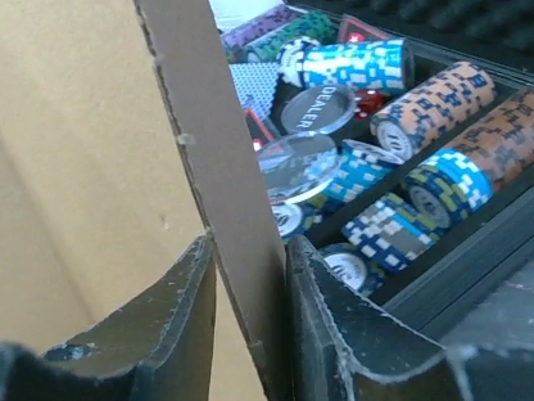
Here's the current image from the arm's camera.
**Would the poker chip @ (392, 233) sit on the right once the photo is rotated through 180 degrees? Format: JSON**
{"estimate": "no"}

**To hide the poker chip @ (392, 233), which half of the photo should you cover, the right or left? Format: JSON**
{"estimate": "right"}

